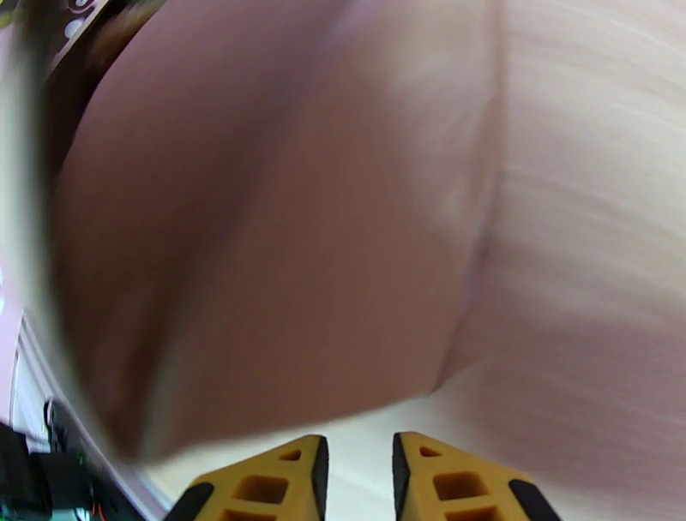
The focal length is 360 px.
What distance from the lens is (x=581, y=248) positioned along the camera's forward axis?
0.524 ft

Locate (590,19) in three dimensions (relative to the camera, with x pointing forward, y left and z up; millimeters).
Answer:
(193, -206, 219)

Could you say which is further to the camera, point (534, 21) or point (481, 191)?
point (534, 21)

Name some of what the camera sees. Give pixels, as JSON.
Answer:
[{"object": "cardboard wall", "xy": [282, 257]}]

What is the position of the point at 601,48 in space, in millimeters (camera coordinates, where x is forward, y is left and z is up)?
(183, -195, 175)

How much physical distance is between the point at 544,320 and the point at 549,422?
0.05 m

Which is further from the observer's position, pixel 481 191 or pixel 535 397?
pixel 481 191

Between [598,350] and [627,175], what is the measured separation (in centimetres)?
10.5

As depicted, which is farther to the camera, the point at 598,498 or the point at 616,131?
the point at 616,131

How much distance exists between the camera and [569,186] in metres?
0.17

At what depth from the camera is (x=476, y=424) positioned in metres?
0.15

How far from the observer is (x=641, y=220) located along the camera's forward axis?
150 mm

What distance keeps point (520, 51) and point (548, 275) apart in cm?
17.0

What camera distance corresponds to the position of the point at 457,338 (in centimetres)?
17.0

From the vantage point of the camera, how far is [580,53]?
0.19m

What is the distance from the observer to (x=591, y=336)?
14.7cm

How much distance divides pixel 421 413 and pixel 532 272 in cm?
9.0

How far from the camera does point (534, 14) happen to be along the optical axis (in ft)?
0.69
